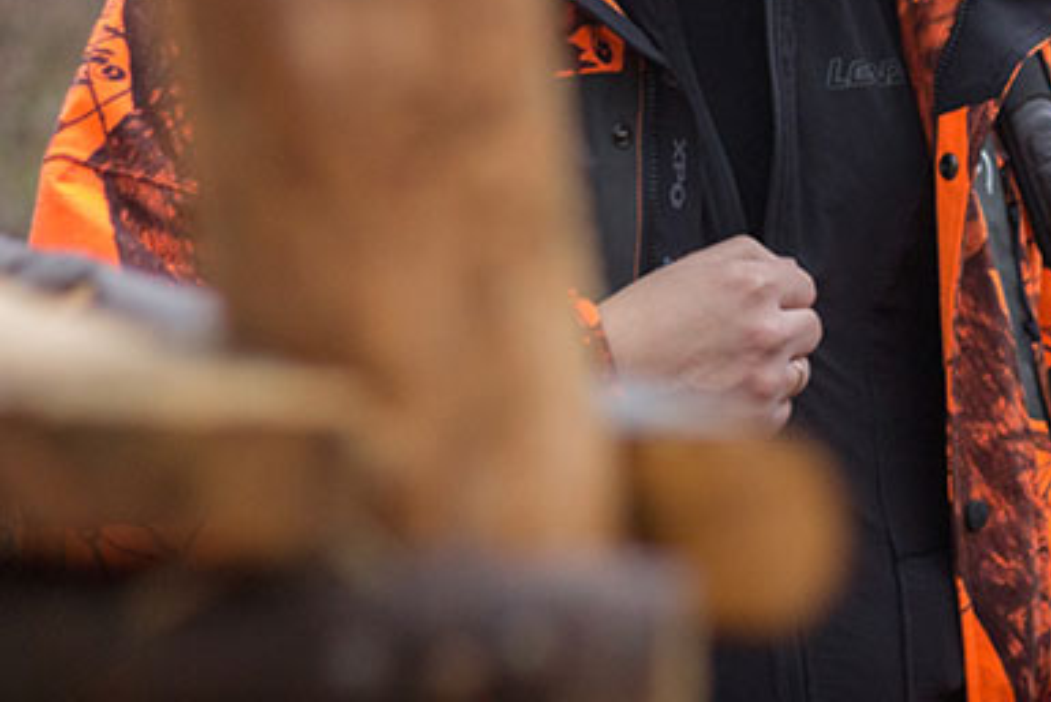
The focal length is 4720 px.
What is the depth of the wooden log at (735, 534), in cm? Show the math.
Edge pixels: (631, 531), (851, 531)
Physical span ≈ 4.8 cm
Span in the image = 851 − 631 = 220 px
Distance = focal length × physical span ÷ span in the image = 4720 × 4.8 ÷ 220 = 103.0 cm
